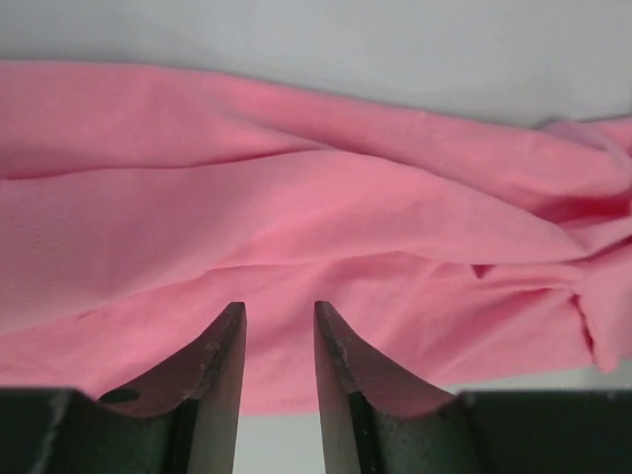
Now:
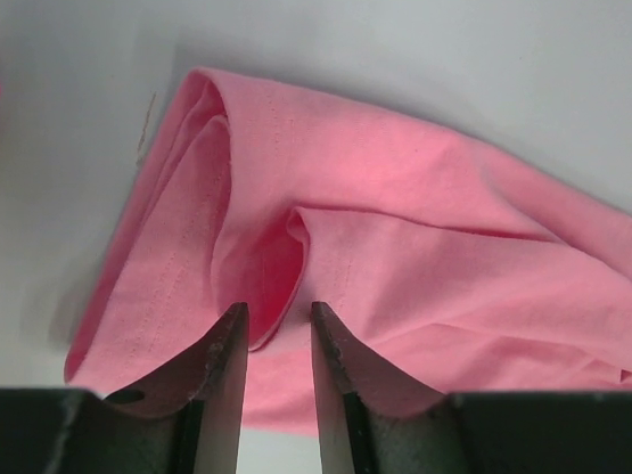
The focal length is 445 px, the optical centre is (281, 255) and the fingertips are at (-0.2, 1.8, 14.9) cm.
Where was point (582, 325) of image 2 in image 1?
[393, 231]
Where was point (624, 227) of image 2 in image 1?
[415, 122]
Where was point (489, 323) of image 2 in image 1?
[295, 251]
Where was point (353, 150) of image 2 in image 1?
[43, 110]
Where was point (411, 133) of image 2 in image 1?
[100, 78]
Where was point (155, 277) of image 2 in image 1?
out of view
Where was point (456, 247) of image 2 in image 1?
[209, 184]
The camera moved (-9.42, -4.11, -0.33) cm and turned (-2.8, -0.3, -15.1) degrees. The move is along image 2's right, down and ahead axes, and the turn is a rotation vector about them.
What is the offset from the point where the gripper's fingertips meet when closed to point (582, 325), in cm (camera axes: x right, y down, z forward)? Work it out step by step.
Match in image 1: (393, 231)
Lens distortion: small
With the camera's turn undone = (393, 231) rotated by (2.8, 0.3, 15.1) degrees = (401, 240)
Shift in x = 401 - 582 = -181 px
Pixels from centre = 401 - 281 = 120 px
Depth = (focal length * move right - pixels from centre * move ahead) / shift = (445 * (-9.42) - 120 * (-0.33)) / (-181) = (-4191.9 - (-39.6)) / (-181) = -4152.3 / (-181) = 22.9 cm
Right of the camera ~ 15.8 cm
Down from the camera ~ 3.7 cm
Offset = (right, down, depth) - fingertips = (15.8, 3.7, 22.9) - (-0.2, 1.8, 14.9) = (16.0, 1.9, 8.0) cm
Between the fingers? no
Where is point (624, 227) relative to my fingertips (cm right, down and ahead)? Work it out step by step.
Match in image 1: (415, 122)
Lens distortion: small
With the camera's turn undone = (415, 122) rotated by (2.8, 0.3, 15.1) degrees = (453, 139)
Shift in x = 453 - 624 = -171 px
Pixels from centre = 453 - 281 = 172 px
Depth = (focal length * move right - pixels from centre * move ahead) / shift = (445 * (-9.42) - 172 * (-0.33)) / (-171) = (-4191.9 - (-56.76)) / (-171) = -4135.14 / (-171) = 24.2 cm
Right of the camera ~ 19.0 cm
Down from the camera ~ -1.5 cm
Offset = (right, down, depth) - fingertips = (19.0, -1.5, 24.2) - (-0.2, 1.8, 14.9) = (19.2, -3.3, 9.3) cm
Between the fingers? no
